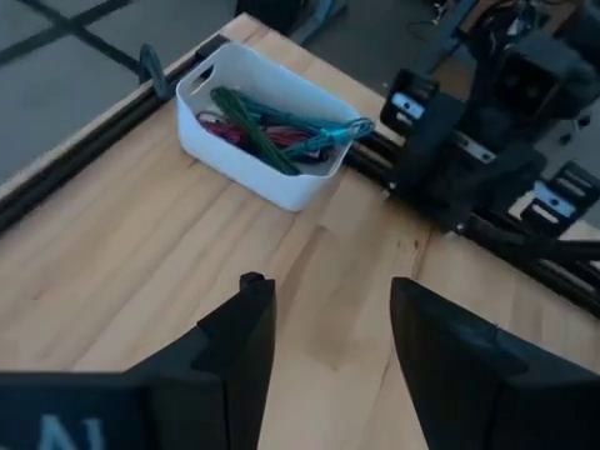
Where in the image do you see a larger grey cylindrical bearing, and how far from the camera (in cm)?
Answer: This photo doesn't show any larger grey cylindrical bearing.
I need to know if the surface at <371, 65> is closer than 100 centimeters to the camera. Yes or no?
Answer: no
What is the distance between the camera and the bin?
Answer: 44.4 centimeters
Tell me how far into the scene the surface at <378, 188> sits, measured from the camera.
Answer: 55.6 centimeters
